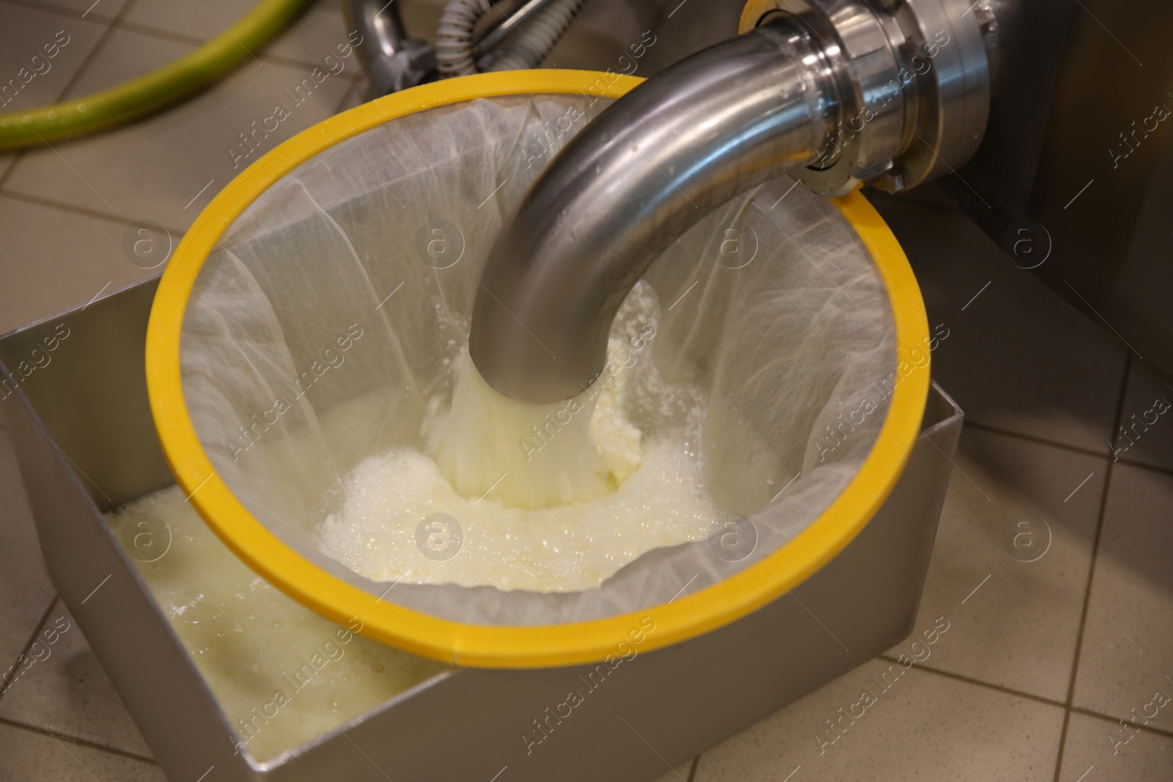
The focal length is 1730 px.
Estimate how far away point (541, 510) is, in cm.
121.8
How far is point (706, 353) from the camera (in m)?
1.257
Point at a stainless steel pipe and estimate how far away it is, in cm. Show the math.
Pixel: (638, 199)
Edges: (476, 365), (807, 34)
Span in pixels = sqrt((807 - 476)^2 + (365 - 34)^2) = 468 px
Actual span ≈ 28.1 cm
Distance from the camera = focal length * actual span / span in pixels = 1730 * 28.1 / 468 = 103.9 cm
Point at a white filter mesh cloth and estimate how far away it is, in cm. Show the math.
Pixel: (404, 347)
Edges: (187, 312), (891, 371)
Span in pixels = sqrt((891 - 187)^2 + (371 - 312)^2) = 706 px
Actual span ≈ 48.0 cm
Distance from the camera = focal length * actual span / span in pixels = 1730 * 48.0 / 706 = 117.6 cm
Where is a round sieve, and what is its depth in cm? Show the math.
Pixel: (510, 633)
Edges: (146, 358), (885, 492)
Span in pixels = sqrt((885 - 146)^2 + (492 - 358)^2) = 751 px
Actual span ≈ 43.5 cm
Distance from the camera = focal length * actual span / span in pixels = 1730 * 43.5 / 751 = 100.2 cm
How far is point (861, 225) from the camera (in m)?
1.116
